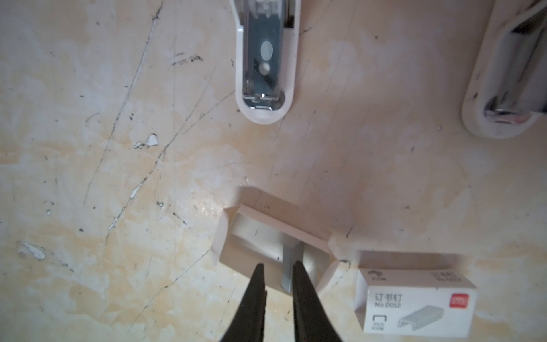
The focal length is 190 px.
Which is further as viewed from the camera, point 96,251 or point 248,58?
point 96,251

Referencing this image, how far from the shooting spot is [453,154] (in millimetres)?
97

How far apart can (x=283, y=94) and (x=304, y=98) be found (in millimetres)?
13

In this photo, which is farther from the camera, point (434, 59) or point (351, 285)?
point (351, 285)

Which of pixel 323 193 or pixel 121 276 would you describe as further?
pixel 121 276

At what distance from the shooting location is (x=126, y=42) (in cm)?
9.6

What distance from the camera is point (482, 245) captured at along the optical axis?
0.349 ft

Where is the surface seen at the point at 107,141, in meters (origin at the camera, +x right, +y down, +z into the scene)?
(-0.097, -0.014, 0.108)

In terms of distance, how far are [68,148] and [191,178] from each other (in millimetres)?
74

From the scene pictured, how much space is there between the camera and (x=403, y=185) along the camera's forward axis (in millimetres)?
102

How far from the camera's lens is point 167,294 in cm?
13.0

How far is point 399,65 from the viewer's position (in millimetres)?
90

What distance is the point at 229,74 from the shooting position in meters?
0.096

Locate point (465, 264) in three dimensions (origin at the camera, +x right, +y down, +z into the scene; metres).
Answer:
(0.108, 0.053, 0.110)

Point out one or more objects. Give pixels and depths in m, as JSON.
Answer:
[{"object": "printed sleeve", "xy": [414, 305], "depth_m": 0.100}]

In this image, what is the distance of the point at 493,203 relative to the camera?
0.330 ft

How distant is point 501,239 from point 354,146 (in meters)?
0.096
